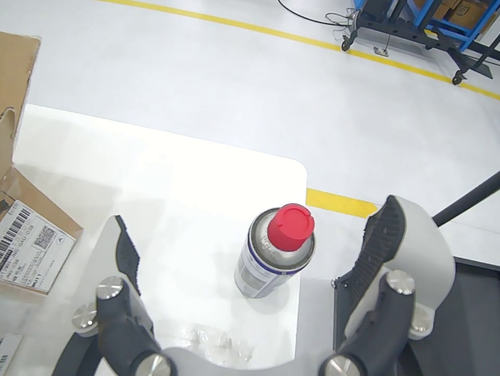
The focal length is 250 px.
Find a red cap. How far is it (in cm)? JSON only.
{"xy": [291, 226], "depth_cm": 19.8}
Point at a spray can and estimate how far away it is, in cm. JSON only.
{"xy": [279, 243], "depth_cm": 21.1}
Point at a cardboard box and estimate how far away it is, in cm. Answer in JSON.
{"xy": [469, 11], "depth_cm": 208.4}
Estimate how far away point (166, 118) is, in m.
1.34
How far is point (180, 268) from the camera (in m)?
0.36
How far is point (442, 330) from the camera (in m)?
0.57
